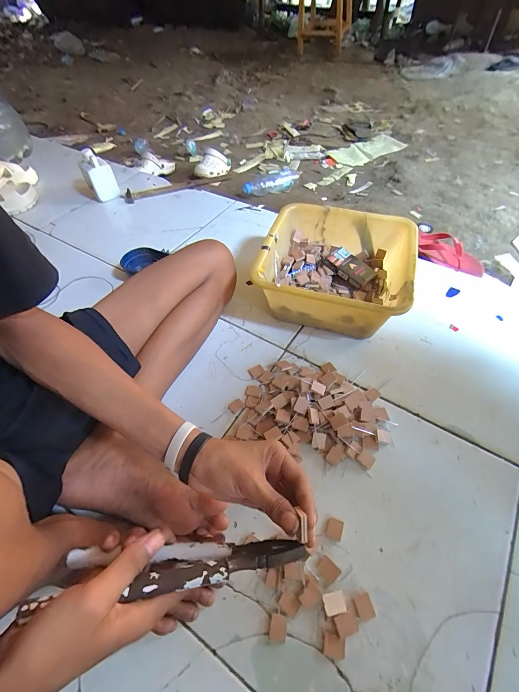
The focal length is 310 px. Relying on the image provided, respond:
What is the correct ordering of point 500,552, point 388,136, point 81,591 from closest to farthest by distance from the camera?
point 81,591, point 500,552, point 388,136

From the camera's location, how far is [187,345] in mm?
561

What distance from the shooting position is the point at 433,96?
1689mm

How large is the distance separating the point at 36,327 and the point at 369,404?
1.537 feet

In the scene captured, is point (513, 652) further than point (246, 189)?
No

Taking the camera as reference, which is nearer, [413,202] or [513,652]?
[513,652]

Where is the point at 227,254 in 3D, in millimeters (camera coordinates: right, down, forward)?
(-63, -179, 604)

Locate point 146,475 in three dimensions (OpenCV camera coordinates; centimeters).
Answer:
(-14.8, 17.0, 40.4)

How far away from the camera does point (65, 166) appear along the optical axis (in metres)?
1.219

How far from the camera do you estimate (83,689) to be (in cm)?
33.2

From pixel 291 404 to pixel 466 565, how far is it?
0.973 ft

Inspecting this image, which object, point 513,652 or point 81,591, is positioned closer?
point 81,591

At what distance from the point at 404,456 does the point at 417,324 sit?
0.267 metres

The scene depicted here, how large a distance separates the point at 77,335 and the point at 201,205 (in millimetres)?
709

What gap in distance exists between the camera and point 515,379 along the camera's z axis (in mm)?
521

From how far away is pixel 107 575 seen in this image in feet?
0.756

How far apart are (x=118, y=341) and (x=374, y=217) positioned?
21.22 inches

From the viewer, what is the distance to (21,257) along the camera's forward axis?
28.0 cm

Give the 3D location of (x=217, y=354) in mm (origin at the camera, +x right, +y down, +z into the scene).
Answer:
(-79, 15, 585)

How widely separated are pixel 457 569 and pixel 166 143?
196.6 cm

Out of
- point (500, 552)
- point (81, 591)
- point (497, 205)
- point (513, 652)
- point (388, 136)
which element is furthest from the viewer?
point (388, 136)

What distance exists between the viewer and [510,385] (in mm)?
516

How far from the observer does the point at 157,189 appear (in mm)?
954
